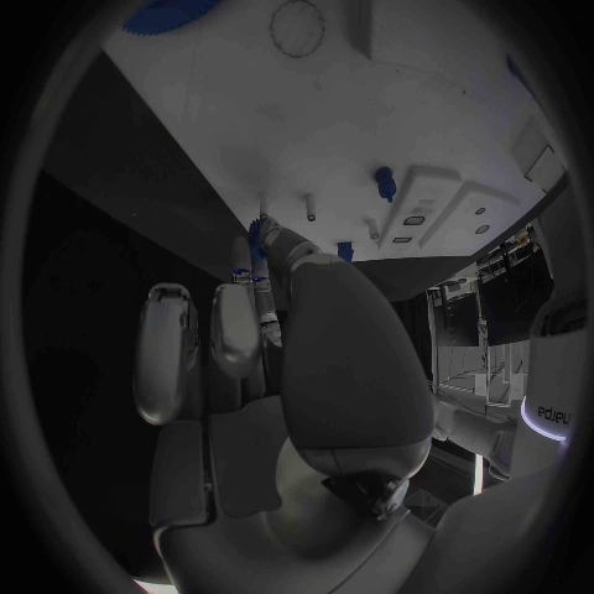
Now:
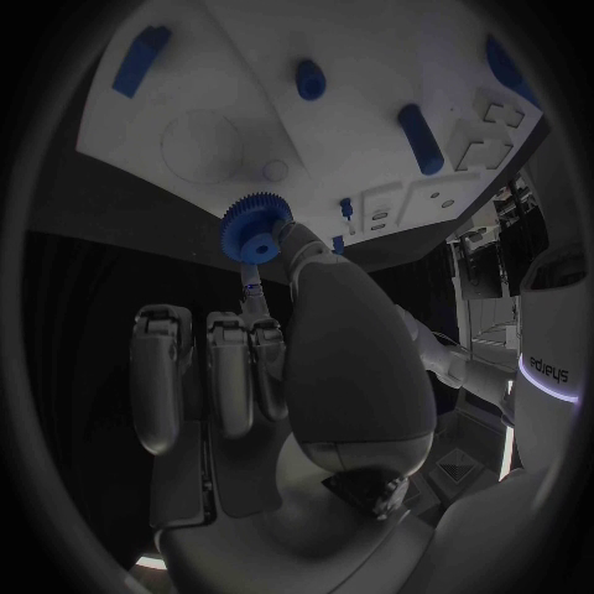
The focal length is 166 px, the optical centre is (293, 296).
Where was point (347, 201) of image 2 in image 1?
[387, 173]
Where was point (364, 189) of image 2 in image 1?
[416, 164]
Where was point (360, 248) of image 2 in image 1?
[365, 268]
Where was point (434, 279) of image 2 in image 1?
[414, 323]
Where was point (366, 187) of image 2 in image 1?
[420, 161]
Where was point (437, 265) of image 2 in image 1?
[417, 309]
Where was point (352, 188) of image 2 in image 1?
[402, 153]
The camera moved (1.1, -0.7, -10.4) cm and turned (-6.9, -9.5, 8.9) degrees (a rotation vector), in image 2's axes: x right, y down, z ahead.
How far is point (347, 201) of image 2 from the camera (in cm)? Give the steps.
In image 1: (387, 173)
Lens distortion: too large to triangulate
Depth by eye ≈ 18.4 cm
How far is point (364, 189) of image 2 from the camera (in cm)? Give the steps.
In image 1: (416, 164)
Lens distortion: too large to triangulate
Depth by eye ≈ 17.0 cm
